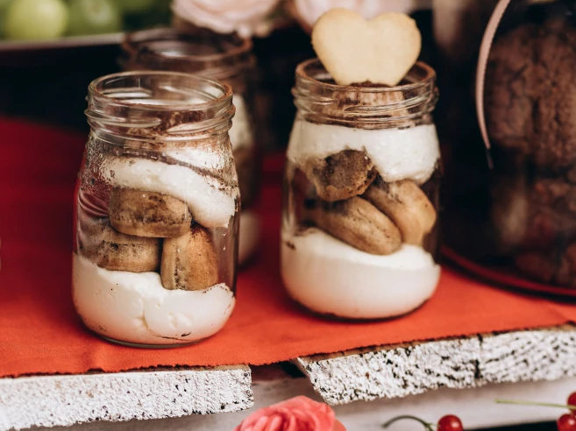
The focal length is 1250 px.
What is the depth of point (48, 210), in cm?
56.9
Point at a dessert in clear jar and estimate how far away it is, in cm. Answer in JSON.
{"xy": [360, 194], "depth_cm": 46.8}
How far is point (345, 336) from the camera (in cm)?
48.0
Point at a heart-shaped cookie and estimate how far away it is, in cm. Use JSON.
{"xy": [366, 46], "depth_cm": 47.4}
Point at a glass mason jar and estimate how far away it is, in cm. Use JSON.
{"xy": [156, 210], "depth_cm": 43.8}
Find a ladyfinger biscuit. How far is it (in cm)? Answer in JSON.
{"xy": [359, 226], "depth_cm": 46.8}
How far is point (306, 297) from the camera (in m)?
0.49
